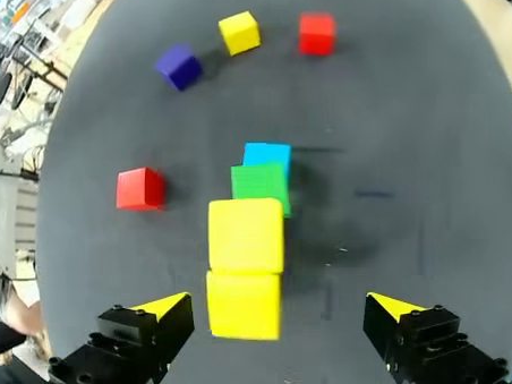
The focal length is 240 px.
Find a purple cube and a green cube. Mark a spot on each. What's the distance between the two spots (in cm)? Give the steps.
Purple cube: at (180, 67), depth ≈ 17.1 cm
Green cube: at (261, 180), depth ≈ 12.7 cm
Offset in the image plane ≈ 14.1 cm
Depth offset = 17.1 - 12.7 = 4.4 cm
Distance = √(offset in the image plane² + depth offset²) = √(14.1² + 4.4²) = 14.8 cm
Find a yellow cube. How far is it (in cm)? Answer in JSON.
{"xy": [240, 31], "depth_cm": 17.2}
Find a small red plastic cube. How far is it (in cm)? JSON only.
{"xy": [139, 187], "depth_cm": 16.0}
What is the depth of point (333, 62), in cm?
19.6
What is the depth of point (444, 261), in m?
0.178
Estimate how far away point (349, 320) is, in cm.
17.6
